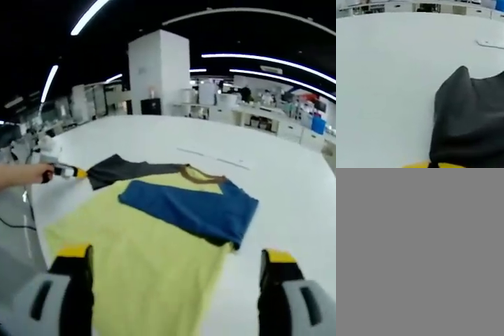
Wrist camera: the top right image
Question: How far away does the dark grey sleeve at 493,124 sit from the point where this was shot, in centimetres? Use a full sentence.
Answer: The distance from the camera to the dark grey sleeve at 493,124 is 13.9 centimetres.

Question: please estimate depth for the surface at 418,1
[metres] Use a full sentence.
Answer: The surface at 418,1 lies at roughly 2.137 metres from the camera.

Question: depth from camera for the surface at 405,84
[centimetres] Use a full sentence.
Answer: Along the camera's viewing axis, the surface at 405,84 is 23.2 centimetres out.

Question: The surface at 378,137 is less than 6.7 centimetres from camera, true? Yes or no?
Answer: no

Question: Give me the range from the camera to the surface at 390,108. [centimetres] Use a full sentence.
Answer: The surface at 390,108 appears at a camera distance of 18.5 centimetres.

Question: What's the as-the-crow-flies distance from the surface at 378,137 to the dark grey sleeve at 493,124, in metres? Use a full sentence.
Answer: The Euclidean distance from the surface at 378,137 to the dark grey sleeve at 493,124 measures 0.115 metres.

